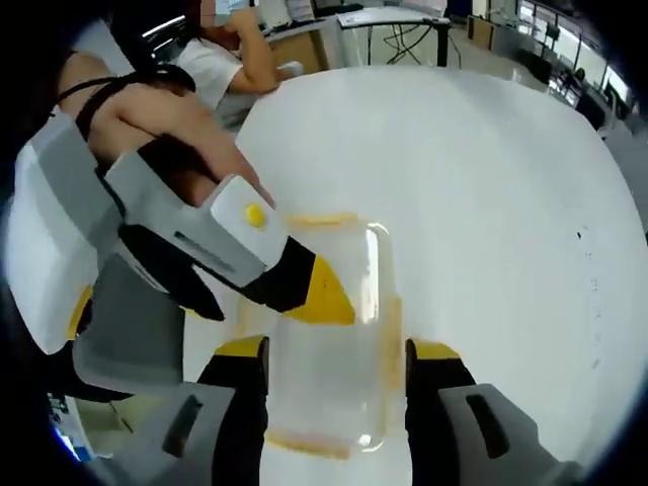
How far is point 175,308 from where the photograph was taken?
25.1cm

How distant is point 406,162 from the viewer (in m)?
0.258

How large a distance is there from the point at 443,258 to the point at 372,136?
8.12 inches

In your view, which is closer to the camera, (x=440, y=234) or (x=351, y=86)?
(x=440, y=234)

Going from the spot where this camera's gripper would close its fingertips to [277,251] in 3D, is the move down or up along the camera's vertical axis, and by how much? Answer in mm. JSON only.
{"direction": "up", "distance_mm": 54}

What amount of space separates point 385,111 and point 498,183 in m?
0.219

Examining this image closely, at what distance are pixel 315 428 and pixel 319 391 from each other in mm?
48

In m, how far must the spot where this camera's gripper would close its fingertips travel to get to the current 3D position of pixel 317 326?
0.086

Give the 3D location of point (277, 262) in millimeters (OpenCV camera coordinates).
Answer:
(-20, 6, 77)

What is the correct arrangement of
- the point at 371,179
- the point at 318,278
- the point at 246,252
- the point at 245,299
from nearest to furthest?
the point at 246,252
the point at 318,278
the point at 245,299
the point at 371,179

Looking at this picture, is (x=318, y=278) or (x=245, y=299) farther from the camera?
(x=245, y=299)

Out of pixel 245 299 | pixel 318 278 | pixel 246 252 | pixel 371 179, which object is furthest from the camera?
pixel 371 179

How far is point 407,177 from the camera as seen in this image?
0.249 m

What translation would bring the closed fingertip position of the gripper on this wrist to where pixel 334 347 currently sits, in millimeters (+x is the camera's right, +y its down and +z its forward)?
(-9, 44, 67)

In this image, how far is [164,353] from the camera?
209 millimetres

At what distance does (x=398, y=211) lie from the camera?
0.770ft

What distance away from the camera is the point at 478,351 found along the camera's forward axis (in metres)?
0.159

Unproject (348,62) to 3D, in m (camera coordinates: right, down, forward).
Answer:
(0.151, -1.646, 1.385)

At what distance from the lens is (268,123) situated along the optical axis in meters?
0.365

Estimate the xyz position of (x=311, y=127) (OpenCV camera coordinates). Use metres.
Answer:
(-0.035, -0.205, 0.327)

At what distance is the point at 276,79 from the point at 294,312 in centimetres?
58.6

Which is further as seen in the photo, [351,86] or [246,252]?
[351,86]

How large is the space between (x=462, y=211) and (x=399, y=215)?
7.9cm

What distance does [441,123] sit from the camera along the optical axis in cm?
27.8

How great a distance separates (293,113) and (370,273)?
342 millimetres

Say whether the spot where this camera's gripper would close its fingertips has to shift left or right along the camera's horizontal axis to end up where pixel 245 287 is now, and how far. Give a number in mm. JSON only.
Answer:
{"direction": "left", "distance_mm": 45}

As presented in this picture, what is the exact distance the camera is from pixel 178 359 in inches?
8.64
